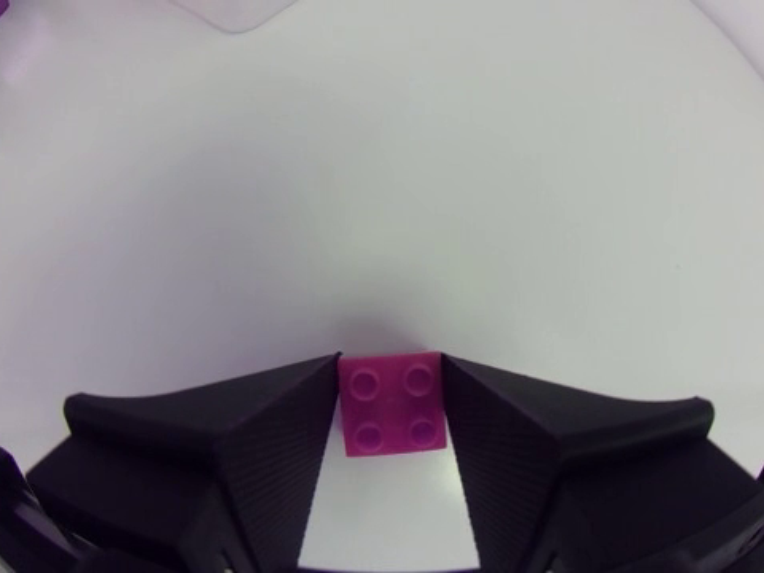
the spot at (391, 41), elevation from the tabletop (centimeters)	0
